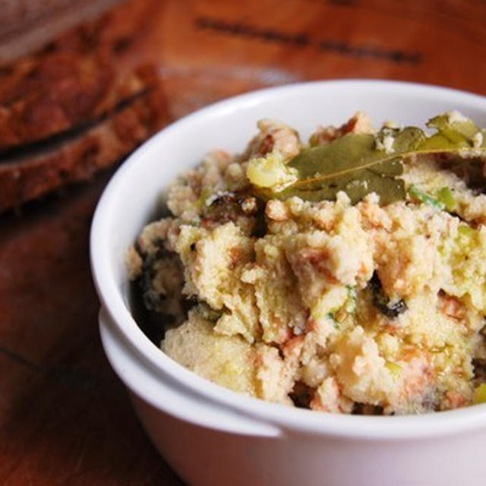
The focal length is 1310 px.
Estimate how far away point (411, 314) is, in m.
0.298
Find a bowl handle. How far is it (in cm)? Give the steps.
Position in the image: (173, 389)
Opposite edges: (102, 342), (276, 436)
Size in pixels = √((276 − 102)² + (436 − 342)²) = 198 px
True size ≈ 4.4 cm
Depth = focal length × true size ÷ size in pixels = 1310 × 4.4 ÷ 198 = 29.1 cm
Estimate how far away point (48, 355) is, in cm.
38.1
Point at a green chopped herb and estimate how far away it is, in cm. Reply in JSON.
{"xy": [424, 197], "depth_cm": 31.2}
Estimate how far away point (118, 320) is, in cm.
30.5
